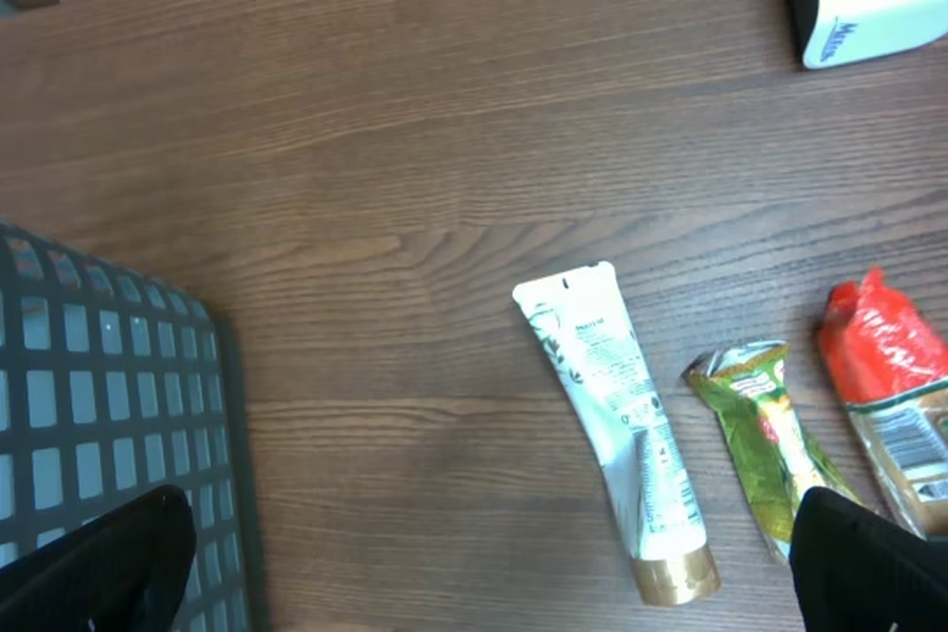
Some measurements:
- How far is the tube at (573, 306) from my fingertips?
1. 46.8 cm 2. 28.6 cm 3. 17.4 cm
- 2.
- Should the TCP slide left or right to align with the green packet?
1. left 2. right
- 2.
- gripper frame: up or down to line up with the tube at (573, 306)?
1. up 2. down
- 2.
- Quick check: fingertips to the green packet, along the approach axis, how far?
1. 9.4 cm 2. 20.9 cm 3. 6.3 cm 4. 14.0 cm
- 2.
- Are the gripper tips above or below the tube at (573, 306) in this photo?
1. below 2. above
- 1.
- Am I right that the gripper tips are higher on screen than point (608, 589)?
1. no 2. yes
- 2.
